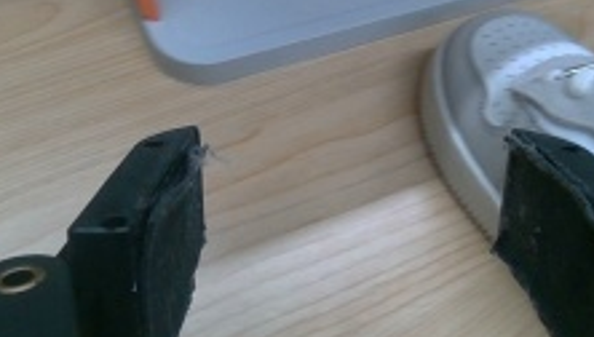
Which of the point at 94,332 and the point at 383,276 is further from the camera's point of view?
the point at 383,276

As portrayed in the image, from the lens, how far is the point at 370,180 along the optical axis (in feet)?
0.724

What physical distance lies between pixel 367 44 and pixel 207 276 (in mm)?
129

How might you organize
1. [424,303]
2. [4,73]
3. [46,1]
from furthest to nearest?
[46,1] > [4,73] > [424,303]

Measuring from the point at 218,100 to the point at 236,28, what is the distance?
0.034 meters

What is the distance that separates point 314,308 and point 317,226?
3.0cm

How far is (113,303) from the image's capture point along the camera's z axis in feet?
0.229

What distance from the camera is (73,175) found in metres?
0.204

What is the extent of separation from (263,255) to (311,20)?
0.108 m

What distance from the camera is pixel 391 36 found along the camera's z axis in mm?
264

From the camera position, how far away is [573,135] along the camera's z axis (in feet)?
0.579

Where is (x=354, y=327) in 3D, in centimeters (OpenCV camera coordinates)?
(1.9, 5.1, 19.0)

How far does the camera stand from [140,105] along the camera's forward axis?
0.223 meters

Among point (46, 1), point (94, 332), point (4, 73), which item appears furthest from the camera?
point (46, 1)

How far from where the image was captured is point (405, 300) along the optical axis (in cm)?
19.8

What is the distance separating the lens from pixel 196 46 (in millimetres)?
229

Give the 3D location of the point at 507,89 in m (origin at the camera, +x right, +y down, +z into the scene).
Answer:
(0.072, -0.027, 0.199)

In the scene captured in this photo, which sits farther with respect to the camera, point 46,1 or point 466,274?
point 46,1

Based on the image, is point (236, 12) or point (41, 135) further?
point (236, 12)

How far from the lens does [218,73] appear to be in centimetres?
23.1

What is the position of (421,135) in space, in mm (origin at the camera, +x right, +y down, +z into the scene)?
(51, -14, 237)

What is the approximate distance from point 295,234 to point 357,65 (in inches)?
3.41

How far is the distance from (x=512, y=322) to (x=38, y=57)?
0.664 feet
